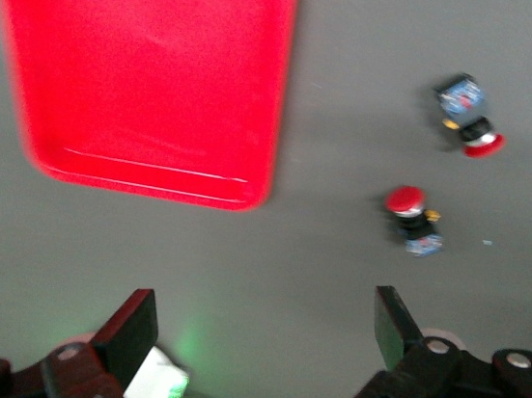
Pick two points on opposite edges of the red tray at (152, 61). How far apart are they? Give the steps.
True size ~ 27.7 cm
Opposite edges: (12, 73), (286, 73)
Size in the image = 286 - 12 = 274 px
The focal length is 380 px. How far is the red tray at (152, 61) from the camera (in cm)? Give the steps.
Depth = focal length * true size / size in the image = 380 * 27.7 / 274 = 38.4 cm
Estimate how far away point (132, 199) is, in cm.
45.3
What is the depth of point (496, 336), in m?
0.498
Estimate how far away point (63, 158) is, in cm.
42.5
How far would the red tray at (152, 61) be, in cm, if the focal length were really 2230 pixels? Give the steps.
Depth = focal length * true size / size in the image = 2230 * 27.7 / 274 = 225.4 cm
